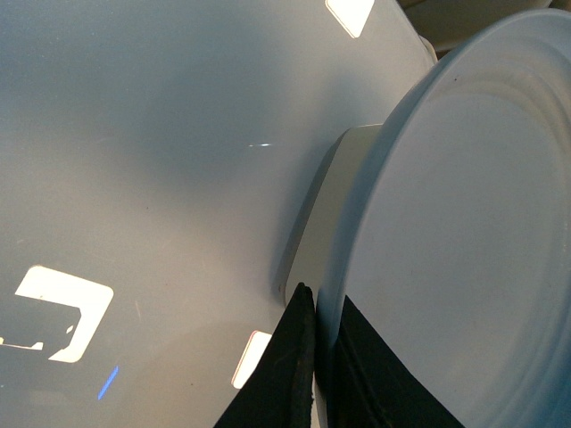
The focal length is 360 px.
* **the surface at x=258, y=272 observed depth (centimetres):** 39.5
* **plate position in the image:** x=463, y=223
